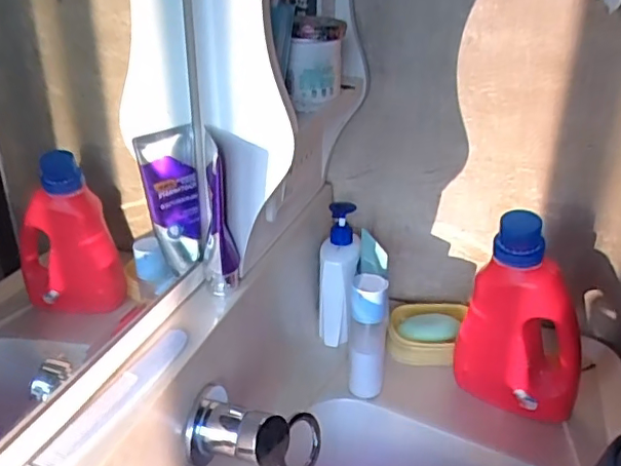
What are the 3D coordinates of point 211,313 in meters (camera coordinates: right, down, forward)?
(-0.094, 0.077, 0.564)

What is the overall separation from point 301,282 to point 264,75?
13.09 inches

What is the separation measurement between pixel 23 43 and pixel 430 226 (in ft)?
2.049

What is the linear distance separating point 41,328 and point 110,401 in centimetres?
46.4

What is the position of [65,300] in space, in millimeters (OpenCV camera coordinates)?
(-349, 96, 845)

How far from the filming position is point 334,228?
0.772 meters

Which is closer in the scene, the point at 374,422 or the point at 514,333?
the point at 514,333

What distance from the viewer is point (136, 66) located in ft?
1.808

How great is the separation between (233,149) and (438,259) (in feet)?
1.298

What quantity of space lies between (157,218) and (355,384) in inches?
13.13

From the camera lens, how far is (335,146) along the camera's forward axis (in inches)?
30.59

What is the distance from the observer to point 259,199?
1.824ft

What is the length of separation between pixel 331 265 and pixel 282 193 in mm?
159

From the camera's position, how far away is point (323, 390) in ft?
2.506

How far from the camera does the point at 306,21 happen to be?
58.6 centimetres

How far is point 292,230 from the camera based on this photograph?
2.390 feet

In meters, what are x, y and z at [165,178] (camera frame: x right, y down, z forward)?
(-0.131, -0.050, 0.539)

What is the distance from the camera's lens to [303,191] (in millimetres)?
720

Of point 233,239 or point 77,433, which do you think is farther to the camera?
point 233,239

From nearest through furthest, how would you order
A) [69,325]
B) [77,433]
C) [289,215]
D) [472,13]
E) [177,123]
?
[77,433] → [177,123] → [472,13] → [289,215] → [69,325]

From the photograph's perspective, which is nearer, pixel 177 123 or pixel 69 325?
pixel 177 123

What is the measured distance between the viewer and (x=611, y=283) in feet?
2.490

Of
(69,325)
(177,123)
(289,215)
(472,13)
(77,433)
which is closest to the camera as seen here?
(77,433)
